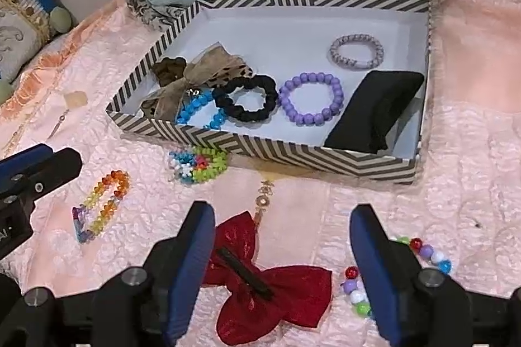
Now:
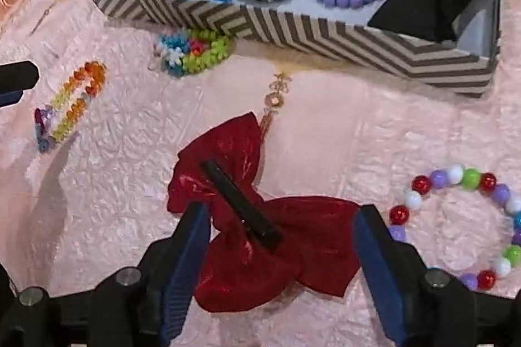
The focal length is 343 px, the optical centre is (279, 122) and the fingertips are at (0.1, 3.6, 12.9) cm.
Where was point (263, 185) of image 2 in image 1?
[259, 261]
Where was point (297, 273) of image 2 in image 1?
[285, 315]
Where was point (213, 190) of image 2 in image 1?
[225, 266]
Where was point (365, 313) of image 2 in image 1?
[334, 338]
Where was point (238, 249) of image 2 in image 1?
[245, 302]
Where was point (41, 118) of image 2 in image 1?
[77, 215]
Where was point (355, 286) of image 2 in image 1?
[325, 321]
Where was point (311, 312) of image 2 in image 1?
[297, 340]
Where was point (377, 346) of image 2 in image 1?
out of view
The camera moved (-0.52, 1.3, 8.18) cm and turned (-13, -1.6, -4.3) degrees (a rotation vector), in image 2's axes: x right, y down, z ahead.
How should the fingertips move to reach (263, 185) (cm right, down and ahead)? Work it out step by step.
Same point in image 1: (259, 261)
Lens distortion: too large to triangulate
Estimated depth: about 17.2 cm
Right of the camera = (x - centre x) * depth / focal length = (263 - 279) * 17.2 / 343 = -0.8 cm
Down from the camera = (y - centre y) * depth / focal length = (185 - 122) * 17.2 / 343 = 3.2 cm
Offset = (right, down, depth) - fingertips = (-0.8, 3.2, 17.2) - (0.1, 3.6, 12.9) = (-0.9, -0.4, 4.3) cm
Would closing now pinch that exact spot? no
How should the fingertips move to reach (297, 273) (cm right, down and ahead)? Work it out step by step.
Same point in image 1: (285, 315)
Lens distortion: too large to triangulate
Estimated depth: about 12.7 cm
Right of the camera: about 0.7 cm
Down from the camera: about 6.0 cm
Offset = (right, down, depth) - fingertips = (0.7, 6.0, 12.7) - (0.1, 3.6, 12.9) = (0.6, 2.4, -0.2) cm
Would closing now pinch that exact spot? no
